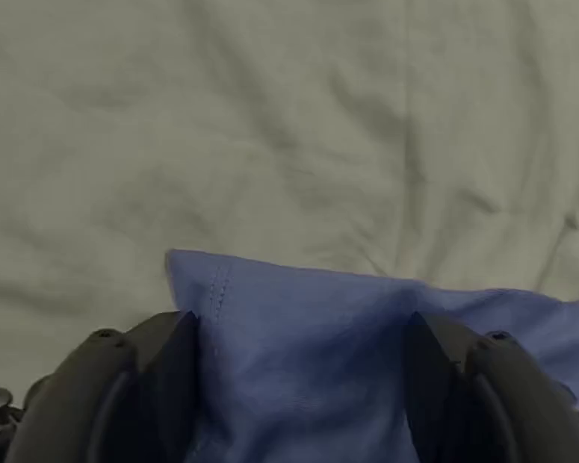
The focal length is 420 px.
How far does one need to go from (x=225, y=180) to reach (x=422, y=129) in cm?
6.6

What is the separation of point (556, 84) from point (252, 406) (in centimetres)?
16.6

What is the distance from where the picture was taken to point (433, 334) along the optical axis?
0.359ft

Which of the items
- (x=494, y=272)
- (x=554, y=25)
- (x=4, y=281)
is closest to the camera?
(x=4, y=281)

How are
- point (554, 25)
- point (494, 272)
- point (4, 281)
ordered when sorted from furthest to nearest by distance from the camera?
point (554, 25) → point (494, 272) → point (4, 281)

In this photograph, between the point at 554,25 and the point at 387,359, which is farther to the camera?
the point at 554,25

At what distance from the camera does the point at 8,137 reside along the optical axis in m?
0.113

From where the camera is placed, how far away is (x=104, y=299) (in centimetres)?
10.4

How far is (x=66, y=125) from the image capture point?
11.7cm

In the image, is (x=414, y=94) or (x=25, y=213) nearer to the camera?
(x=25, y=213)

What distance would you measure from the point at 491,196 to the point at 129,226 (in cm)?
11.0

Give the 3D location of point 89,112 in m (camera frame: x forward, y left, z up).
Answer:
(0.119, 0.063, 0.035)

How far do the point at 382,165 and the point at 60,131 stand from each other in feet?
0.326

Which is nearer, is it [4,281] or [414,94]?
[4,281]

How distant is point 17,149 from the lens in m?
0.112

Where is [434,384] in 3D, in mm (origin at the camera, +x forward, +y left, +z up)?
(105, -37, -42)

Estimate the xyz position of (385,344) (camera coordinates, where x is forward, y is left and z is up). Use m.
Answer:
(0.127, -0.029, -0.035)

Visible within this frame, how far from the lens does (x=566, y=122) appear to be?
5.59 inches

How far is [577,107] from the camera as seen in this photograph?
146mm

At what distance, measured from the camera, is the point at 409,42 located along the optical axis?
144 mm

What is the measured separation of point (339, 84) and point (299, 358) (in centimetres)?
8.7

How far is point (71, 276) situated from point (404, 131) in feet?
0.354

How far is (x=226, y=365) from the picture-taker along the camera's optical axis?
0.387 ft
